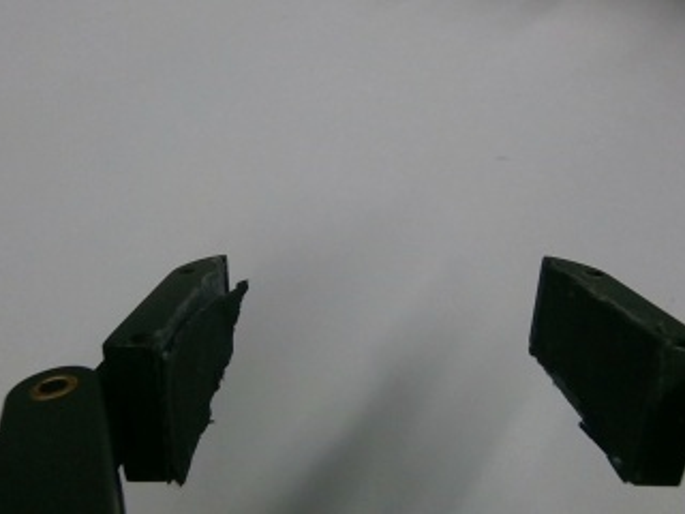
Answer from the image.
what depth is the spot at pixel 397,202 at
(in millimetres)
207 mm
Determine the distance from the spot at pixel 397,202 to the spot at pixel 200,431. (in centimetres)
14.6 cm
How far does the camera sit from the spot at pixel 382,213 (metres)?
0.204 m
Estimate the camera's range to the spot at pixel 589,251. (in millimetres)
198 mm
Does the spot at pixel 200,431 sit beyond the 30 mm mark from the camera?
yes
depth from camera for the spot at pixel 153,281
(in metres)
0.178 m
